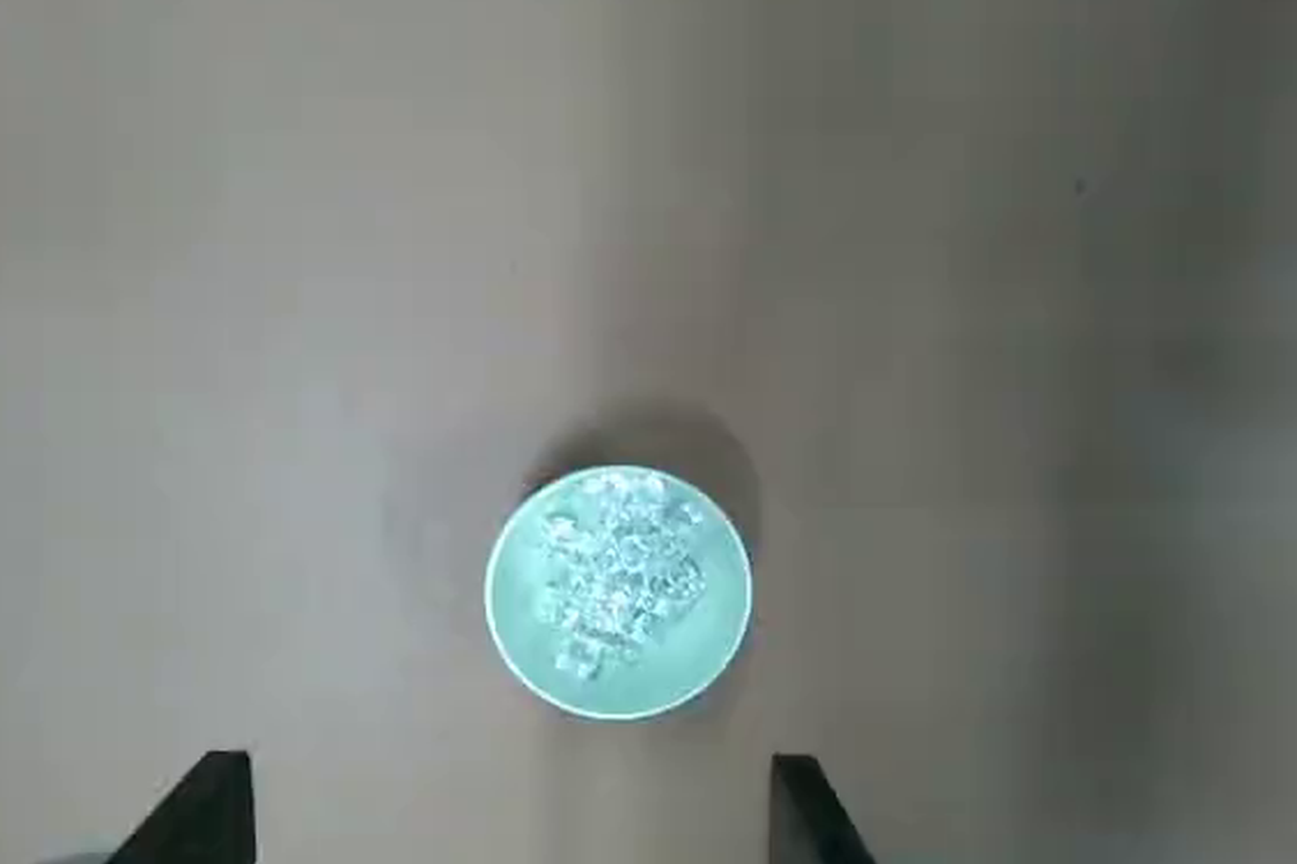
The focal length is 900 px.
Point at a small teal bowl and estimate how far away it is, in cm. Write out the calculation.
Location: (701, 643)
Edges: (487, 593), (752, 593)
Apparent size = 752 - 487 = 265 px
True size ~ 13.5 cm
Distance from the camera = focal length * true size / apparent size = 900 * 13.5 / 265 = 45.8 cm
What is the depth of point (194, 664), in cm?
51.1
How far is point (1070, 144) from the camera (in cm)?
45.7
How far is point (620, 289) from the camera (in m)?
0.471
